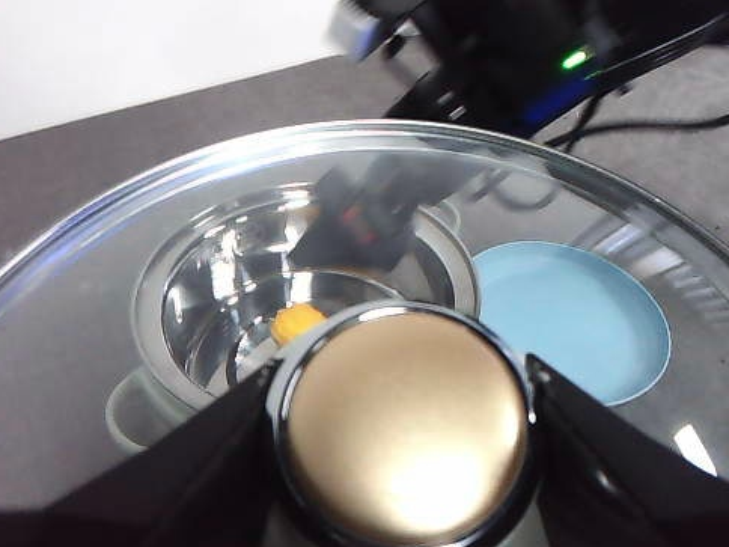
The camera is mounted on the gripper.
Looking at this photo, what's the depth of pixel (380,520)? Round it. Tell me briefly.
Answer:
About 4 in from the camera.
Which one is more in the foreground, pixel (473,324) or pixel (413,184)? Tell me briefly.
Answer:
Pixel (473,324) is the nearer one.
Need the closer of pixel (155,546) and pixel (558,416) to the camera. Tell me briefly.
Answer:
Pixel (155,546) is in front.
